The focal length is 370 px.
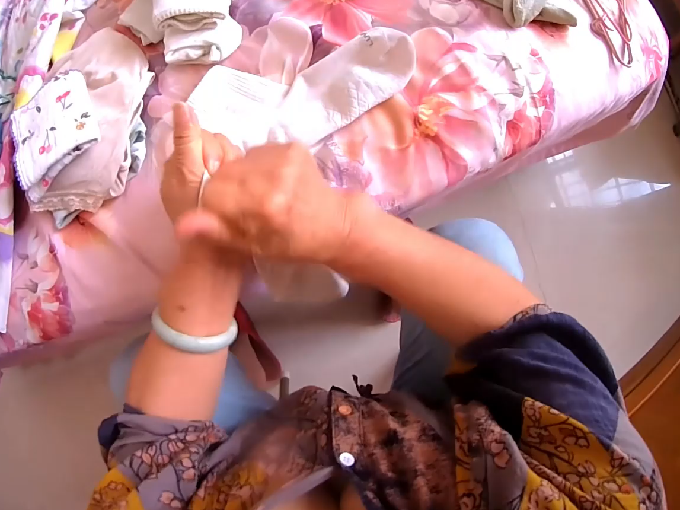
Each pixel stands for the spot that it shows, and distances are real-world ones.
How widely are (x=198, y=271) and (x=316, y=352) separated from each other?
63.7 centimetres

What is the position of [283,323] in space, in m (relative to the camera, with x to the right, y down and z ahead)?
(-0.129, 0.163, 0.840)

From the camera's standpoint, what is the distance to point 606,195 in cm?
206.5

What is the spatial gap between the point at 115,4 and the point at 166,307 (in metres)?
0.415

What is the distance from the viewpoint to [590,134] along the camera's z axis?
2.096ft

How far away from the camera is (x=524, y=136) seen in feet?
1.166

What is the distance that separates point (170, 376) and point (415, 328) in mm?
270

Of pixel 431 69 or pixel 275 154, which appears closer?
pixel 275 154

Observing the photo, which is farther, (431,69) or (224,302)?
(431,69)

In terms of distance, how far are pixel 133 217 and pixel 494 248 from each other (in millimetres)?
374

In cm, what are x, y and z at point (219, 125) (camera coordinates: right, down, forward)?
(-11.7, -12.8, 33.0)

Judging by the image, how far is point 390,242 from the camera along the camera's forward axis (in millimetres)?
284

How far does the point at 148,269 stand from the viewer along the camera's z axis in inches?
12.99

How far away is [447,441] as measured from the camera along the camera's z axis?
9.24 inches

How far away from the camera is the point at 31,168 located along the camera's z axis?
24.9cm

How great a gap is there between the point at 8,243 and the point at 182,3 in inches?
13.80

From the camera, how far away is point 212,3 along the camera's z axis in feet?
0.998

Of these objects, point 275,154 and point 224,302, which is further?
point 224,302

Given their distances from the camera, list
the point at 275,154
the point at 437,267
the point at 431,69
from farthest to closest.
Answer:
1. the point at 431,69
2. the point at 437,267
3. the point at 275,154

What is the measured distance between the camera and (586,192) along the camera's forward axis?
226.9 cm

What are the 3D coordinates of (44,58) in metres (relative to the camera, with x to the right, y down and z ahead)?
(-0.363, -0.242, 0.294)

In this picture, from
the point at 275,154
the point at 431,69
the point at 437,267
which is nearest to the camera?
the point at 275,154

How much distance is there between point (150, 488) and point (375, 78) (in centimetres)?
39.9
